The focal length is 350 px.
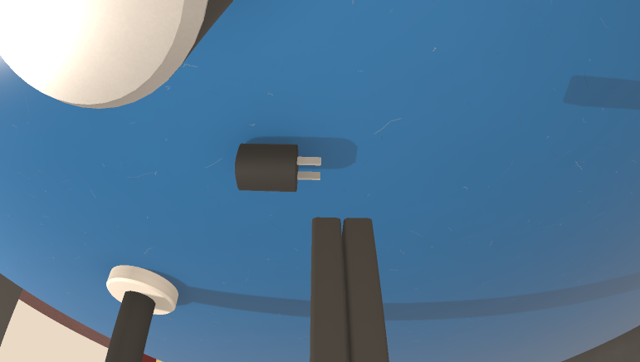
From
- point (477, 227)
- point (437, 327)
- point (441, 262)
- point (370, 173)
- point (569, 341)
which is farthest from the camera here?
point (569, 341)

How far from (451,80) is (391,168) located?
76 millimetres

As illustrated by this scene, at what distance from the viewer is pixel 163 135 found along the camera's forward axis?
8.76 inches

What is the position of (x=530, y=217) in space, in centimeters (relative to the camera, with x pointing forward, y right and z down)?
(28.3, 19.6, 3.4)

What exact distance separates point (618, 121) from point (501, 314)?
1.118 ft

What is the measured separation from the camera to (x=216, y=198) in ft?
0.87

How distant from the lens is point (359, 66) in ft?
0.62

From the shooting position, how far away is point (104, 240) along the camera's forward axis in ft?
1.03

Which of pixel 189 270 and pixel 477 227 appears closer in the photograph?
pixel 477 227

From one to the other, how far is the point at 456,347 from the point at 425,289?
267mm

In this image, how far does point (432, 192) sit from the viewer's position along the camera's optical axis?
0.26m

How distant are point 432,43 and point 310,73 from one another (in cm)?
7.1

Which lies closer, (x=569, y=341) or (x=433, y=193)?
(x=433, y=193)

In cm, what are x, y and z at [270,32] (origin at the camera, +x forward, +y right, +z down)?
(17.5, -2.7, -7.9)

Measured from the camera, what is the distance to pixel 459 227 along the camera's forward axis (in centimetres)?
29.1

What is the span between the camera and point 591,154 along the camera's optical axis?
0.750 feet

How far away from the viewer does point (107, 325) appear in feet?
1.66
